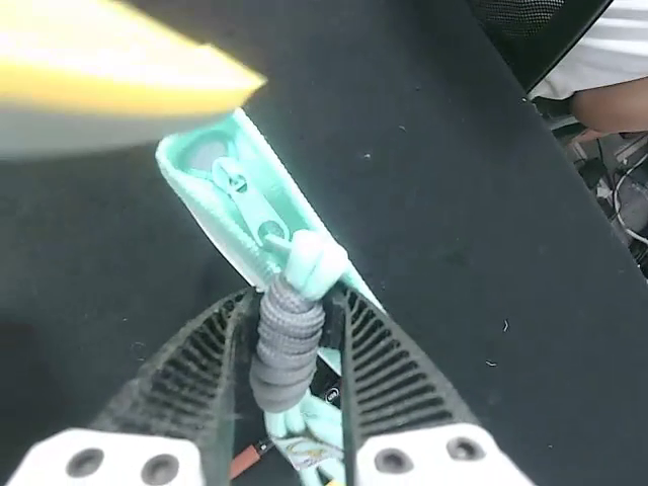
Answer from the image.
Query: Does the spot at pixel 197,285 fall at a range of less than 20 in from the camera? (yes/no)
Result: Yes
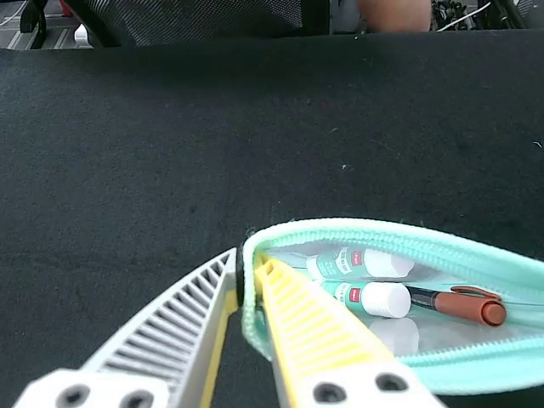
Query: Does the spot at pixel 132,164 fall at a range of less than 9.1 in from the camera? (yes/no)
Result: No
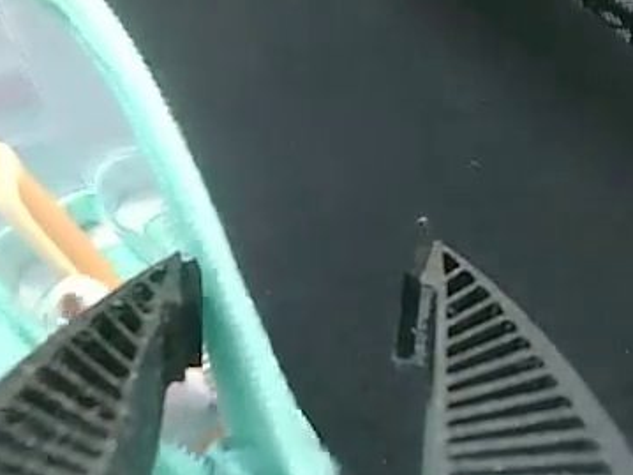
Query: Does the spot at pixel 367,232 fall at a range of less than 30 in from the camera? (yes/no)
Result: Yes
